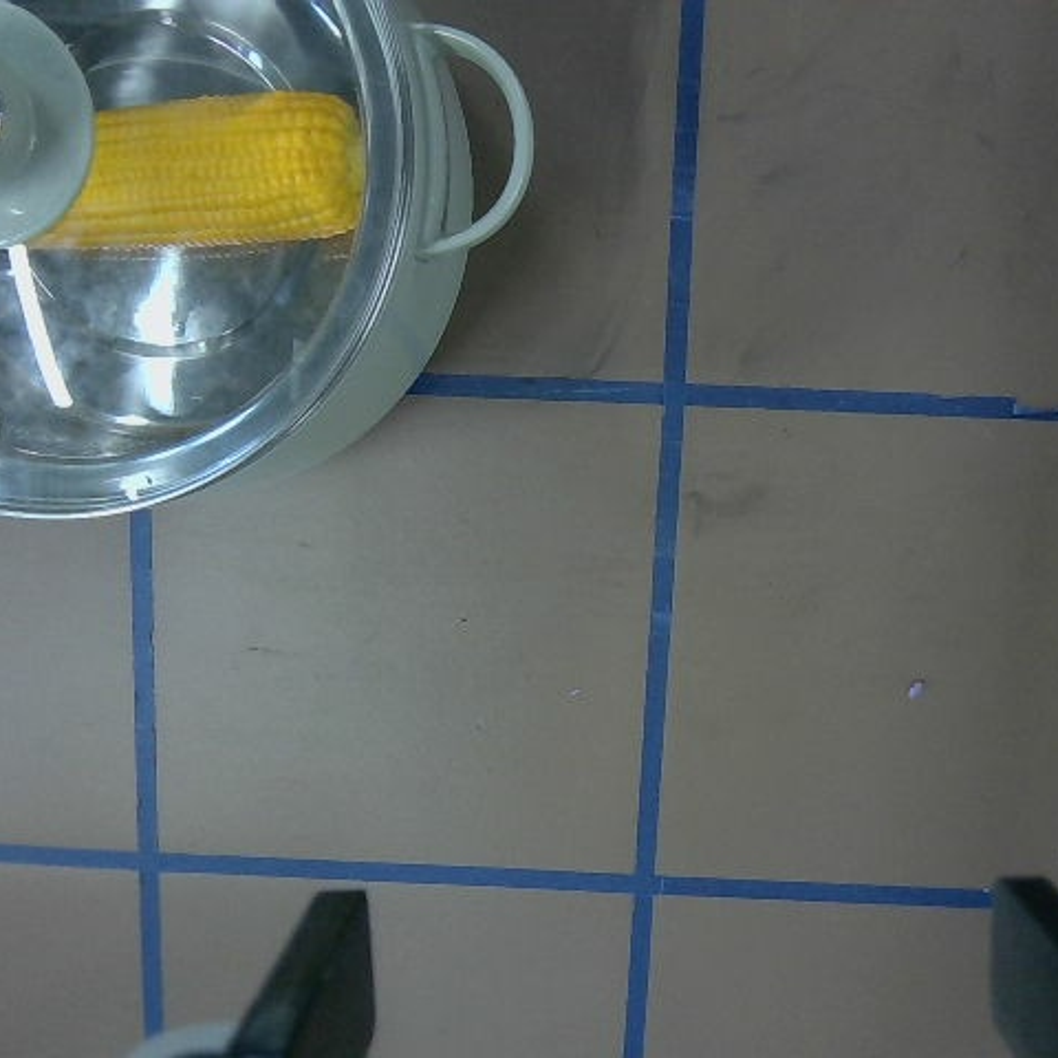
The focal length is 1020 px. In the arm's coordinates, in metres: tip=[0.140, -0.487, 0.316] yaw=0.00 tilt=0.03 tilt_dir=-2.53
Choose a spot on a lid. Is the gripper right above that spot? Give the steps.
Lid: pixel (71, 384)
Going straight down, the gripper lands at: (641, 580)
Offset right in the image ≈ -0.217 m
Offset up in the image ≈ 0.091 m
Image right, in the arm's axes = (cos(yaw), sin(yaw)) = (cos(0.00), sin(0.00)) = (1.000, 0.000)
Image up, in the arm's axes = (-sin(yaw), cos(yaw)) = (0.000, 1.000)
Move = offset right * image right + offset up * image up = -0.217 * (1.000, 0.000) + 0.091 * (0.000, 1.000) = (-0.217, 0.091) m
Goal = tip + move = (0.140, -0.487) + (-0.217, 0.091) = (-0.077, -0.396) m
Distance to move = sqrt((-0.217)^2 + 0.091^2) = 0.235 m
Lined up (within 0.02 m)? 0.235 >= 0.02, so no
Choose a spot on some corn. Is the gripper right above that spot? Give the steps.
Corn: pixel (228, 170)
Going straight down, the gripper lands at: (641, 580)
Offset right in the image ≈ -0.144 m
Offset up in the image ≈ 0.163 m
Image right, in the arm's axes = (cos(yaw), sin(yaw)) = (cos(0.00), sin(0.00)) = (1.000, 0.000)
Image up, in the arm's axes = (-sin(yaw), cos(yaw)) = (0.000, 1.000)
Move = offset right * image right + offset up * image up = -0.144 * (1.000, 0.000) + 0.163 * (0.000, 1.000) = (-0.144, 0.163) m
Goal = tip + move = (0.140, -0.487) + (-0.144, 0.163) = (-0.004, -0.324) m
Distance to move = sqrt((-0.144)^2 + 0.163^2) = 0.217 m
Lined up (within 0.02 m)? 0.217 >= 0.02, so no
